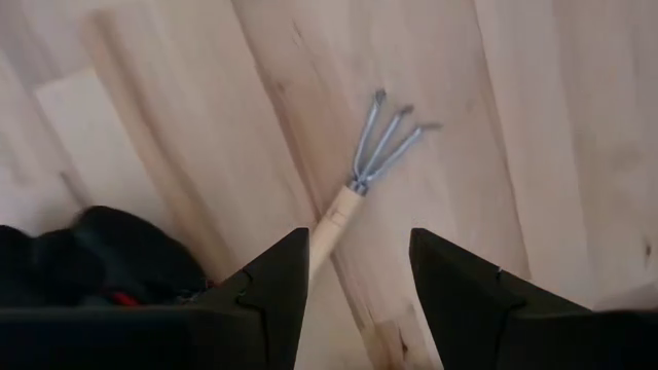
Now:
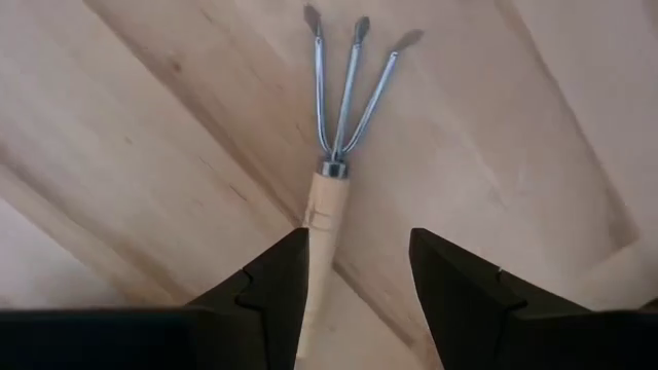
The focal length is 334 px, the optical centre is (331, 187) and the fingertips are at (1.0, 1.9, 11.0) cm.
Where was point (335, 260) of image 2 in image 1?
[334, 252]
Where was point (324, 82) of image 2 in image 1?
[370, 131]
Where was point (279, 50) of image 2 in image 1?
[349, 101]
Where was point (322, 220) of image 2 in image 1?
[339, 217]
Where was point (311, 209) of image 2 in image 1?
[333, 208]
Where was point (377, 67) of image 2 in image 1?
[407, 132]
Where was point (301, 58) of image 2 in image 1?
[362, 110]
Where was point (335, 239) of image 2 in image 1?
[341, 234]
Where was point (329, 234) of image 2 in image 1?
[339, 229]
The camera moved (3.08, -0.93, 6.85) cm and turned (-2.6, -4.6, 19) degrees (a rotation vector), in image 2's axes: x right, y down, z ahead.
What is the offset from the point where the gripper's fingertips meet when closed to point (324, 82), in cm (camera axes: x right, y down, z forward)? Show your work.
Same point in image 1: (370, 131)
Lens distortion: small
With the camera's turn undone = (370, 131) rotated by (2.6, 4.6, -19) degrees = (374, 101)
Shift in x = 374 - 324 = 50 px
Pixels from centre = 374 - 331 = 43 px
Depth = (focal length * move right - pixels from centre * move ahead) / shift = (334 * 3.08 - 43 * 6.85) / 50 = (1028.72 - 294.55) / 50 = 734.17 / 50 = 14.7 cm
Right of the camera = (x - centre x) * depth / focal length = (324 - 331) * 14.7 / 334 = -0.3 cm
Down from the camera = (y - centre y) * depth / focal length = (82 - 187) * 14.7 / 334 = -4.6 cm
Offset = (right, down, depth) - fingertips = (-0.3, -4.6, 14.7) - (1.0, 1.9, 11.0) = (-1.3, -6.5, 3.7) cm
Between the fingers? no
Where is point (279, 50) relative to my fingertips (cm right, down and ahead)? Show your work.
Same point in image 1: (349, 101)
Lens distortion: small
With the camera's turn undone = (349, 101) rotated by (2.6, 4.6, -19) degrees = (344, 79)
Shift in x = 344 - 279 = 65 px
Pixels from centre = 344 - 331 = 13 px
Depth = (focal length * move right - pixels from centre * move ahead) / shift = (334 * 3.08 - 13 * 6.85) / 65 = (1028.72 - 89.05) / 65 = 939.67 / 65 = 14.5 cm
Right of the camera = (x - centre x) * depth / focal length = (279 - 331) * 14.5 / 334 = -2.3 cm
Down from the camera = (y - centre y) * depth / focal length = (50 - 187) * 14.5 / 334 = -5.9 cm
Offset = (right, down, depth) - fingertips = (-2.3, -5.9, 14.5) - (1.0, 1.9, 11.0) = (-3.3, -7.8, 3.5) cm
Between the fingers? no
